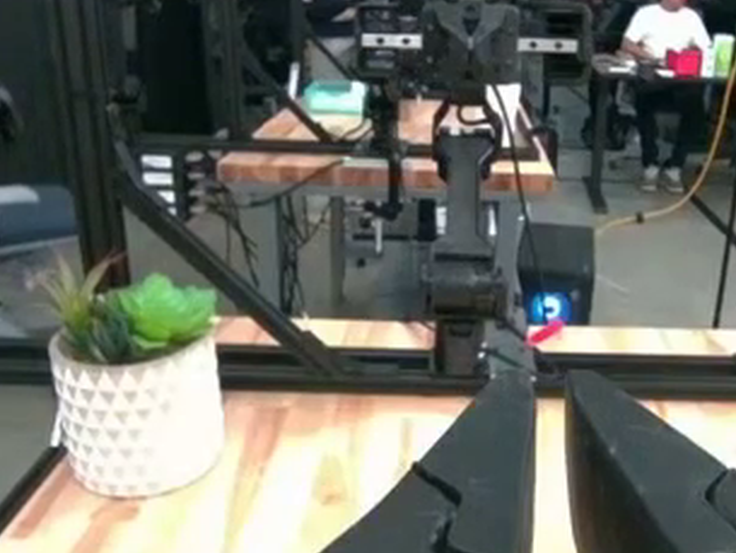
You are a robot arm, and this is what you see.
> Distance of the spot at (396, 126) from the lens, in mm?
Maybe 1873 mm.
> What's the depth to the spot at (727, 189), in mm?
The camera is 4234 mm from the spot at (727, 189).
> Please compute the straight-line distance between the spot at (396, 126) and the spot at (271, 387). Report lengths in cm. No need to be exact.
It comes to 113 cm.
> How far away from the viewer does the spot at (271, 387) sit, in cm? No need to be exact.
86 cm from the camera.
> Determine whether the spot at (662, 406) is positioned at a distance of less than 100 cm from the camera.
Yes.
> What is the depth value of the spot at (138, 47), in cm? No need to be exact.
It's roughly 205 cm from the lens.
